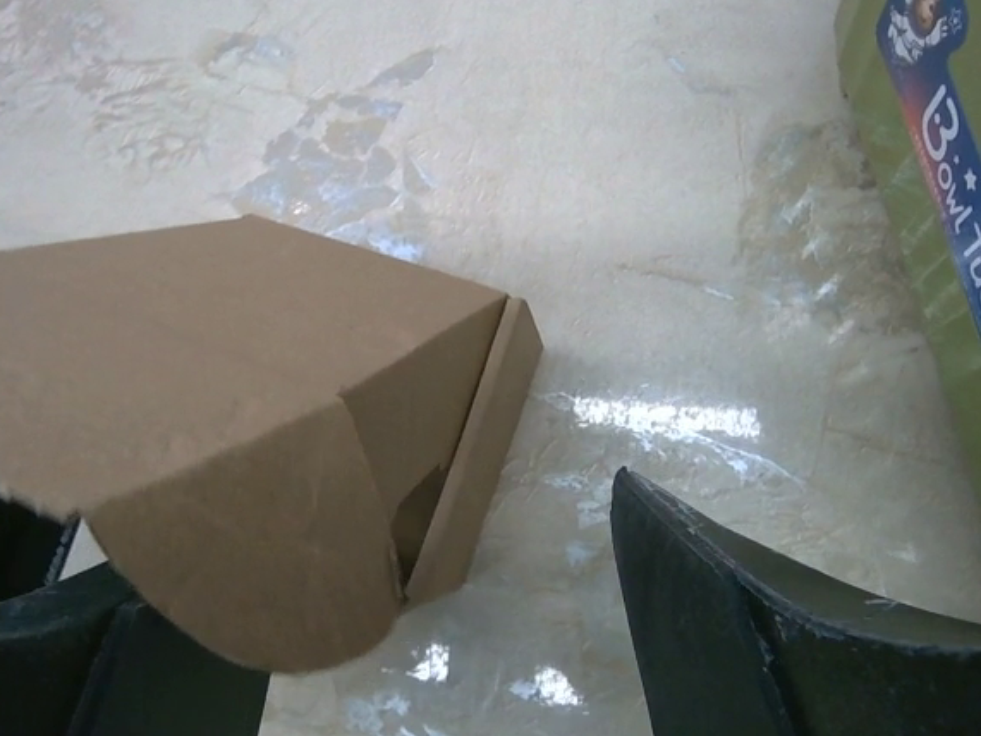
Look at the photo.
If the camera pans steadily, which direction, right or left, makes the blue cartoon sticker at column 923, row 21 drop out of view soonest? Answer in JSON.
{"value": "left"}
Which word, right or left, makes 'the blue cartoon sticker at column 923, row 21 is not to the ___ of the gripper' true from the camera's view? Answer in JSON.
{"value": "left"}
